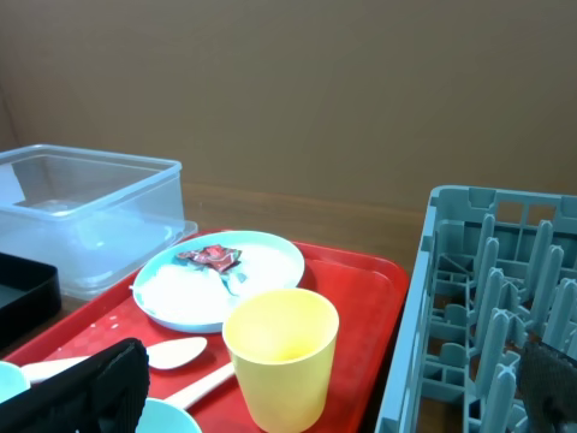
hmm, the light-blue plate at (281, 276)... left of my hand or right? Answer in a sentence. To bring the tool in line with the light-blue plate at (281, 276), nudge it left.
Which way should I jog the tool to line it up with the black tray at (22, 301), left or right? Answer in a sentence. To bring the tool in line with the black tray, nudge it left.
How far ahead along the tool axis is the light-blue plate at (281, 276) from the TCP? Answer in a sentence. The gripper's remaining advance to be level with the light-blue plate at (281, 276) is 0.308 m.
Determine the axial distance between the fingertips and the black tray. Answer in a sentence. Only counting the approach direction, the black tray is forward of the fingertip plane by 0.224 m.
